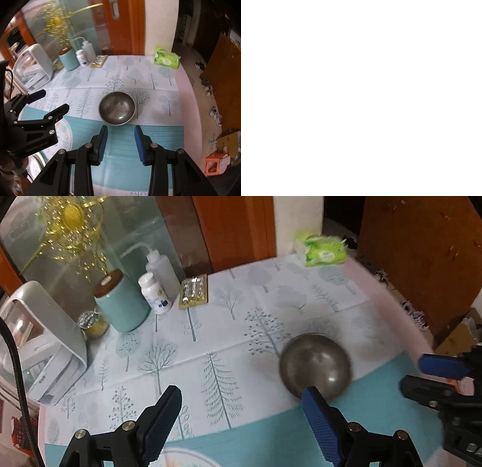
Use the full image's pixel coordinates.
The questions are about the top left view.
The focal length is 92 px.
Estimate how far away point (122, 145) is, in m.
0.266
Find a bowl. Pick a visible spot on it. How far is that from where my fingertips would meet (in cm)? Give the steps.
Where the fingertips would meet: pixel (121, 129), depth ≈ 12.9 cm
Bowl: pixel (117, 108), depth ≈ 29.0 cm
Ahead = object depth − fingertip depth = 29.0 − 12.9 = 16.1 cm
Right of the fingertips ≈ -1.2 cm
Down from the fingertips ≈ -2.1 cm
Distance = √(ahead² + right² + down²) = √(16.1² + (-1.2)² + (-2.1)²) = 16.3 cm
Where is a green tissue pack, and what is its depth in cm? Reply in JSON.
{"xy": [166, 59], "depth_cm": 37.8}
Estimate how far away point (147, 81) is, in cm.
36.8
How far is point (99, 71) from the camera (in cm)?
43.4
